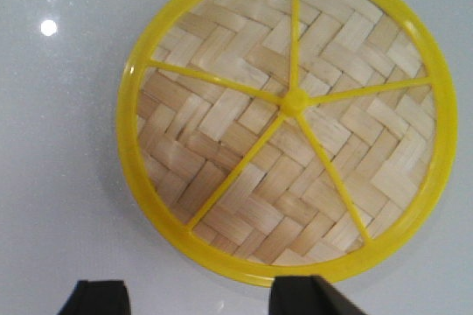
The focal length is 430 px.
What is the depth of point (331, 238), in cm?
26.6
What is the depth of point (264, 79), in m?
0.264
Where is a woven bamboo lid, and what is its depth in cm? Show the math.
Location: (287, 129)
Edge pixels: (119, 139), (455, 139)
Span in the image = 455 - 119 = 336 px
Real span ≈ 21.7 cm
Depth = focal length × real span / span in the image = 430 × 21.7 / 336 = 27.8 cm
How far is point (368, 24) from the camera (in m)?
0.279
